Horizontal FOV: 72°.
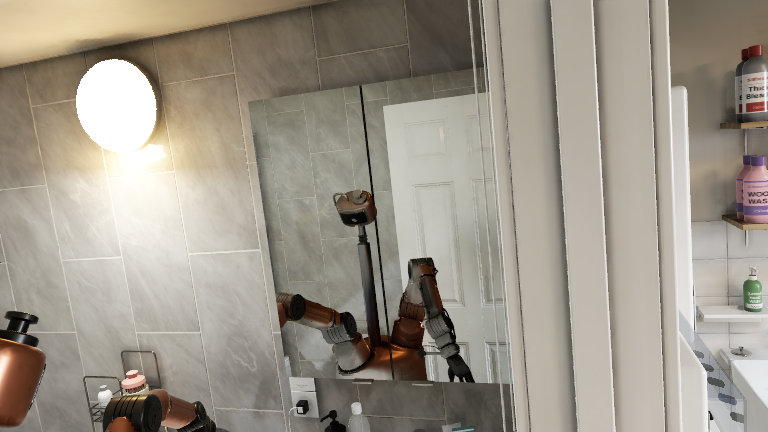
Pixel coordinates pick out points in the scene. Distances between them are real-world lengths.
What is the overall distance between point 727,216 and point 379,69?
1500 mm

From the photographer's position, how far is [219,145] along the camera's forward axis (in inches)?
60.57

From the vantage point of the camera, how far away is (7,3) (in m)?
1.122

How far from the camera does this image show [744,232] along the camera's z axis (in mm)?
2024

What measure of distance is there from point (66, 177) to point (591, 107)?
1777 millimetres

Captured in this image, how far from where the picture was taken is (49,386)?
1.898 meters

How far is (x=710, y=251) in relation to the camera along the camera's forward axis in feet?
6.783

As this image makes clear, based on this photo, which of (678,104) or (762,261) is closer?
(678,104)

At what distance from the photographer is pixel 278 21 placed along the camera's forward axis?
1425 millimetres

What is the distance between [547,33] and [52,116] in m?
1.759

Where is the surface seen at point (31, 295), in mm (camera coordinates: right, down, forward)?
(-1240, 280, 1850)

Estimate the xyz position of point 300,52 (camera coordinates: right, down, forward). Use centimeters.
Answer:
(-22.6, -44.2, 142.1)

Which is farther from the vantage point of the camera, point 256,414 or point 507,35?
point 256,414

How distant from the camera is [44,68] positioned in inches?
65.84

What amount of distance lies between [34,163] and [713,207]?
2462 millimetres

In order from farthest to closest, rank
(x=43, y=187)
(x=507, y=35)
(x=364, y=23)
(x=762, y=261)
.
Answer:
(x=762, y=261) > (x=43, y=187) > (x=364, y=23) > (x=507, y=35)

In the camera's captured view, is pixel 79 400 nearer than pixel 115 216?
No

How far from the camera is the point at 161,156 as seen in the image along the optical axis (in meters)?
1.602

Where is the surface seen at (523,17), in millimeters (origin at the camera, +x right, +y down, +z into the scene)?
(112, -160, 423)

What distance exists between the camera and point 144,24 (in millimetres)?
1403

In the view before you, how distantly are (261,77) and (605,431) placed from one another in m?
1.282

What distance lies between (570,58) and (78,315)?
189.3cm

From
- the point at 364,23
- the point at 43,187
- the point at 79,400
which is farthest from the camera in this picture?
the point at 79,400
